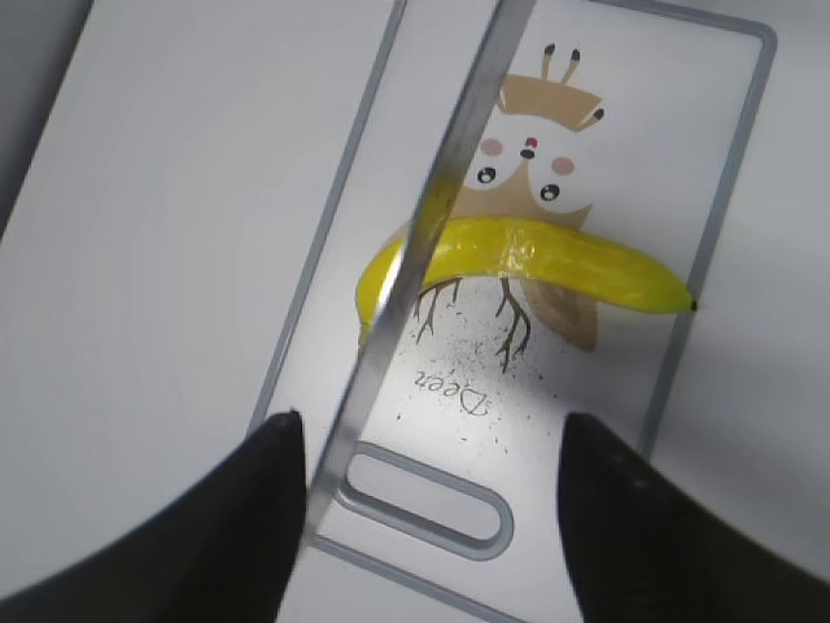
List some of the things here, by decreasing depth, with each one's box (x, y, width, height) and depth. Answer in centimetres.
1. white cutting board: [271, 0, 489, 622], 36.5 cm
2. yellow banana: [357, 217, 338, 126], 33.2 cm

